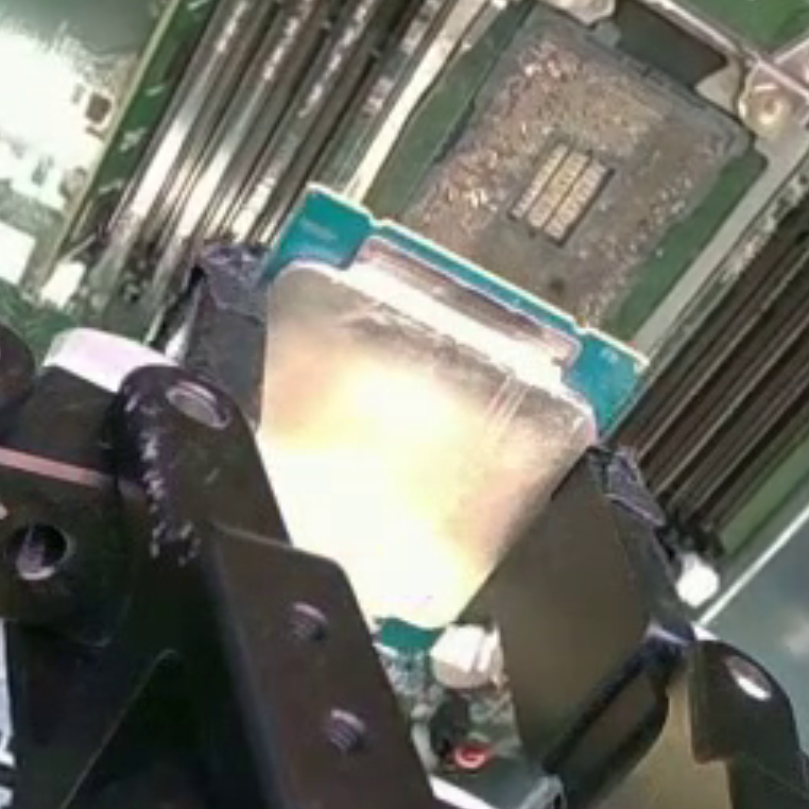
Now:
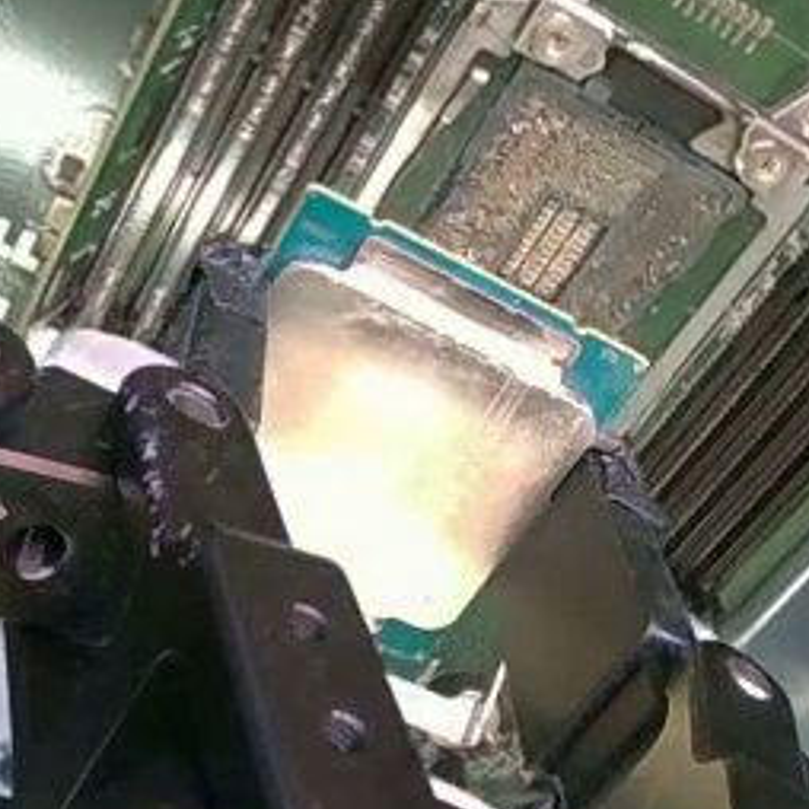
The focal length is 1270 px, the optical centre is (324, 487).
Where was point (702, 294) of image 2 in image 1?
[705, 238]
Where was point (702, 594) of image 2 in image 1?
[702, 534]
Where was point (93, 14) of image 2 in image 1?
out of view
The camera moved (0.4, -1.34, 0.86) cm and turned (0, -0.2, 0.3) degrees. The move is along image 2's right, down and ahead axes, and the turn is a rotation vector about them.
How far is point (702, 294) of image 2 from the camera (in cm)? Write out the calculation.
Same point in image 1: (705, 238)
Lens distortion: small
With the camera's turn undone = (705, 238) rotated by (0, 0.2, -0.3) degrees = (709, 236)
Shift in y = 236 - 294 = -58 px
Pixels from centre = 236 - 487 = -251 px
Depth = (focal length * move down - pixels from centre * move ahead) / shift = (1270 * (-1.34) - (-251) * 0.86) / (-58) = (-1701.8 - (-215.86)) / (-58) = -1485.94 / (-58) = 25.6 cm
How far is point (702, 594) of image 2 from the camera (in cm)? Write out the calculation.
Same point in image 1: (702, 534)
Lens distortion: small
With the camera's turn undone = (702, 534) rotated by (0, 0.2, -0.3) degrees = (707, 532)
Shift in y = 532 - 594 = -62 px
Pixels from centre = 532 - 487 = 45 px
Depth = (focal length * move down - pixels from centre * move ahead) / shift = (1270 * (-1.34) - 45 * 0.86) / (-62) = (-1701.8 - 38.7) / (-62) = -1740.5 / (-62) = 28.1 cm
